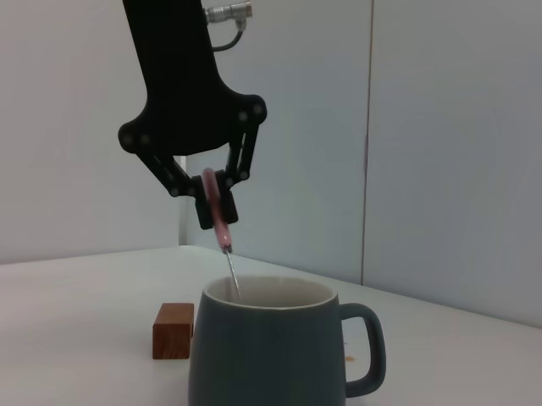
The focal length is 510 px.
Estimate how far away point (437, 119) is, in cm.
63.4
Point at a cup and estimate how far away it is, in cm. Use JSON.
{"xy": [263, 356], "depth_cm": 25.7}
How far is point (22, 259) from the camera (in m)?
0.791
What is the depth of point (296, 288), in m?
0.320
